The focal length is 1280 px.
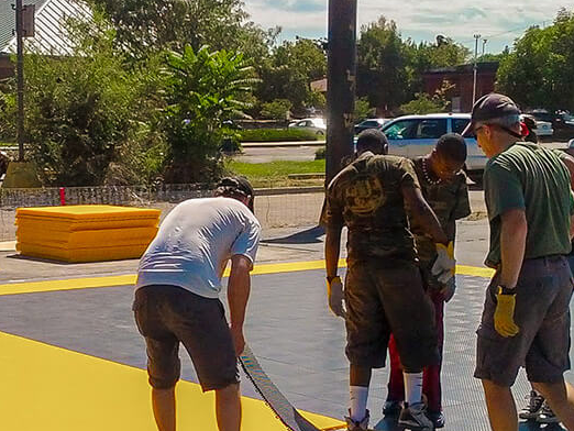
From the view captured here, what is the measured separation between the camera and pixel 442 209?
756 centimetres

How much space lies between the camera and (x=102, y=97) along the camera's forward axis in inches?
1018

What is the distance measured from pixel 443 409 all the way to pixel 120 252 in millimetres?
8716

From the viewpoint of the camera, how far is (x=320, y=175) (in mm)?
32273

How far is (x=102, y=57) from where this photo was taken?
26.5 m

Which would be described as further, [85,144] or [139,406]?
[85,144]

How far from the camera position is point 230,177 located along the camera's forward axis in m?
6.44

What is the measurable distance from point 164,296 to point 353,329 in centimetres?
146

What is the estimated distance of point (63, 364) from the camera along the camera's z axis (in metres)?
9.10

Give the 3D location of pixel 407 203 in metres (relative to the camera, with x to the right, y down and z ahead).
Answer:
(0.64, -0.06, 6.79)

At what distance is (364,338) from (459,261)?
888cm

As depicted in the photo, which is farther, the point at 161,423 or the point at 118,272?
the point at 118,272

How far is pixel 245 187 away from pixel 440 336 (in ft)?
5.41

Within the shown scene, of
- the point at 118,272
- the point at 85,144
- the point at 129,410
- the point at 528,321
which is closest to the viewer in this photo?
the point at 528,321

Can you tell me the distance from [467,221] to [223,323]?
15766mm

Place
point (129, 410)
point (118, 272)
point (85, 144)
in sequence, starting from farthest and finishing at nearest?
point (85, 144) > point (118, 272) > point (129, 410)

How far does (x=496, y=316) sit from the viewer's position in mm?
5750

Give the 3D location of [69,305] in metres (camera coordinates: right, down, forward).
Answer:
(-2.04, 0.84, 12.01)

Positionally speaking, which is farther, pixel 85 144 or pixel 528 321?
pixel 85 144

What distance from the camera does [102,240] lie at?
1579 centimetres

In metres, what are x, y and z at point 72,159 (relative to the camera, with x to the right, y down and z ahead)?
(-4.33, -1.11, 25.88)

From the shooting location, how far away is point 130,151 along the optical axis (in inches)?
1037

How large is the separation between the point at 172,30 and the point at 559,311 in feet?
155
